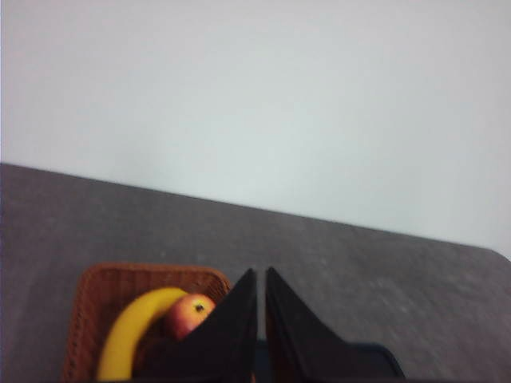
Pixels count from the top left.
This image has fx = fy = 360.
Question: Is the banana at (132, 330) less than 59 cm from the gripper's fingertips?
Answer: Yes

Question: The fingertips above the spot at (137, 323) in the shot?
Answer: Yes

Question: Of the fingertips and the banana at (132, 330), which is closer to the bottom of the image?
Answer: The banana at (132, 330)

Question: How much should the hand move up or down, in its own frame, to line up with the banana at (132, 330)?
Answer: 23.1 cm down

